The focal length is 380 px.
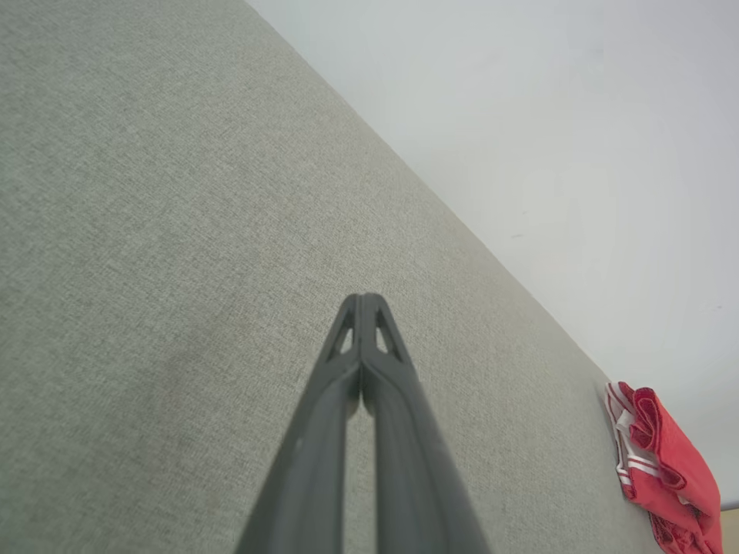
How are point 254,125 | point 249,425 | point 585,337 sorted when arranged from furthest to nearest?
point 585,337 > point 254,125 > point 249,425

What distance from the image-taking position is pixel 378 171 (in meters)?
0.337

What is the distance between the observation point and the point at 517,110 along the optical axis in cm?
52.6

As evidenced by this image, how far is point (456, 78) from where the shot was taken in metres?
0.511

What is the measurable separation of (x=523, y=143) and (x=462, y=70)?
0.141 m

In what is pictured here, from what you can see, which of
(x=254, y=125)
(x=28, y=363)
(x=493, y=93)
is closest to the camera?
(x=28, y=363)

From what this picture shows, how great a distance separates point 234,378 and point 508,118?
1.743 ft

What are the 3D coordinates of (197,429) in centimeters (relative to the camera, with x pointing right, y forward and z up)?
(-6.6, 14.3, -5.9)

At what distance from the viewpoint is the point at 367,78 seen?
525 mm

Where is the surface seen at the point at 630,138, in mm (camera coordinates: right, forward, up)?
(371, 530, 196)

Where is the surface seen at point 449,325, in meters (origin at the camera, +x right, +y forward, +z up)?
(0.060, 0.287, -0.036)

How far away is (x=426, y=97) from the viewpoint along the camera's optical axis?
53.2 cm

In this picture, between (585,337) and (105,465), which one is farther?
(585,337)

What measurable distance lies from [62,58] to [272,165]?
0.115 metres

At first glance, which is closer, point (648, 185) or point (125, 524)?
point (125, 524)

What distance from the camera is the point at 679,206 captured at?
1.917 feet

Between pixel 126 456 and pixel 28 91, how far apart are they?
159 mm

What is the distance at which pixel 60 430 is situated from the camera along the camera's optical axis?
116 mm

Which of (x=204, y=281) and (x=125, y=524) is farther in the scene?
(x=204, y=281)

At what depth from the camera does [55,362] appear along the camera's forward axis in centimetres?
12.1

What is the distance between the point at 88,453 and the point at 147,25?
243 millimetres

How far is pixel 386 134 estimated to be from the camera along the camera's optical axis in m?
0.573

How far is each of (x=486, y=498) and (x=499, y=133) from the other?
485 millimetres
